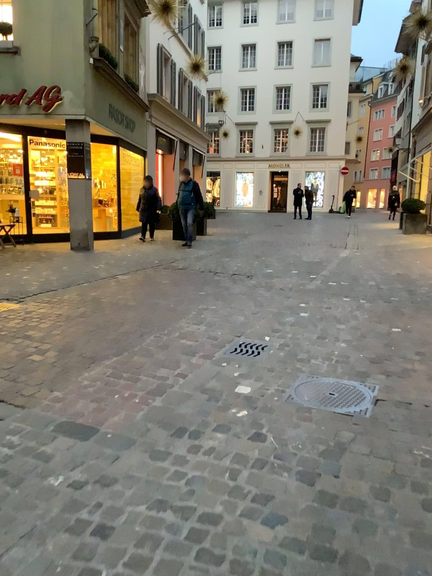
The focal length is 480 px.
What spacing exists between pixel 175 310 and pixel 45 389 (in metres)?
2.06

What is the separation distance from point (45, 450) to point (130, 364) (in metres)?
1.18

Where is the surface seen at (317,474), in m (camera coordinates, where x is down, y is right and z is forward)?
(0.86, 0.46, 2.13)

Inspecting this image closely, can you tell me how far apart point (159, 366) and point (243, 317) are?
4.99 feet

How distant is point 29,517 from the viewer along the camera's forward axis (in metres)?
1.86

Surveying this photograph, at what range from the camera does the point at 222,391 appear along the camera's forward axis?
120 inches

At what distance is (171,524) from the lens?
1799 millimetres

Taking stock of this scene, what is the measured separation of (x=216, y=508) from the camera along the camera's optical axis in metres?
1.89

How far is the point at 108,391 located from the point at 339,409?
142cm

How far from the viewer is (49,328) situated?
4.22 metres

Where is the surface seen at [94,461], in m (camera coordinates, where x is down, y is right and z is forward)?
(0.84, -0.57, 2.24)

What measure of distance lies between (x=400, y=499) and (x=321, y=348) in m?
1.98

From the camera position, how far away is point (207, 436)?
248 cm

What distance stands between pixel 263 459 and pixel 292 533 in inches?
20.1

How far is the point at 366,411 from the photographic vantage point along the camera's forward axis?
2754 mm

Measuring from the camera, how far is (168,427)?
8.44 feet

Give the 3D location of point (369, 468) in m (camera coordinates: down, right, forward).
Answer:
(0.85, 0.70, 2.18)

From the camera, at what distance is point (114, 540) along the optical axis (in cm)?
172
